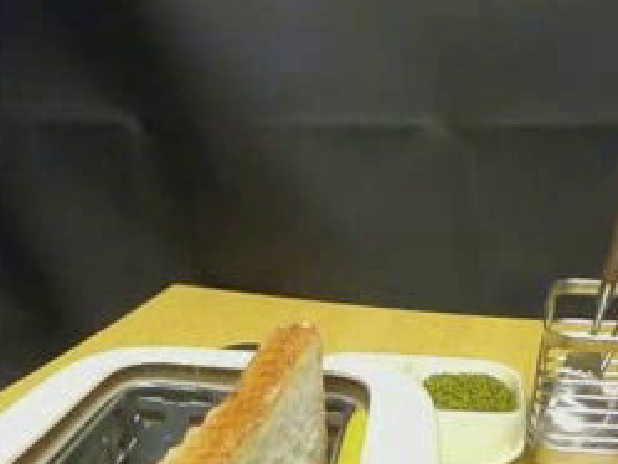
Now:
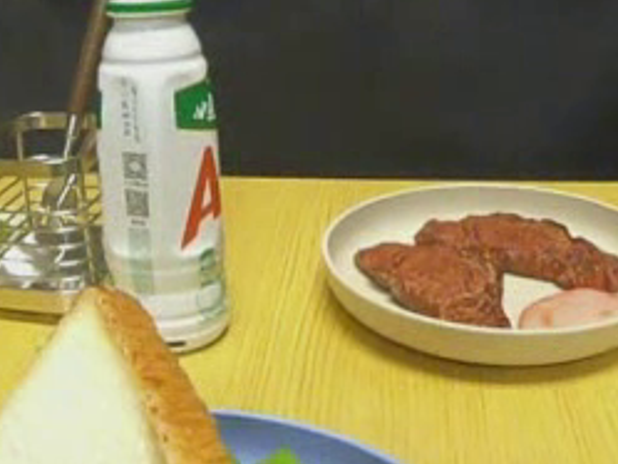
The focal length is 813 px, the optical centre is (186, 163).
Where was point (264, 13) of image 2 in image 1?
out of view
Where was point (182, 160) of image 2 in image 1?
out of view
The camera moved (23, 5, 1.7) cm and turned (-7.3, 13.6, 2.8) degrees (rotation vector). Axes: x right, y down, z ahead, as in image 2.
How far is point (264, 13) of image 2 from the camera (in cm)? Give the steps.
Match in image 1: out of view, so can't triangulate
Depth by eye ≈ 73.1 cm
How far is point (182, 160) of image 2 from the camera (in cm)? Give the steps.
Match in image 1: out of view, so can't triangulate
Depth by eye ≈ 38.6 cm
